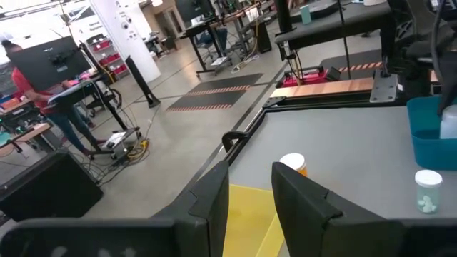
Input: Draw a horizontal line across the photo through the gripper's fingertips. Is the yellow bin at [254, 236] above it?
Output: No.
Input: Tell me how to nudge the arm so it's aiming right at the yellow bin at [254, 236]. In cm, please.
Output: 3.2 cm right and 26.1 cm down.
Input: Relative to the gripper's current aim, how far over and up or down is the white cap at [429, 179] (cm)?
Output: Shift 24.8 cm right and 10.6 cm down.
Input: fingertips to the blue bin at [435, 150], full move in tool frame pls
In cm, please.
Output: Move 30.6 cm right, 9.3 cm down and 22.6 cm forward.
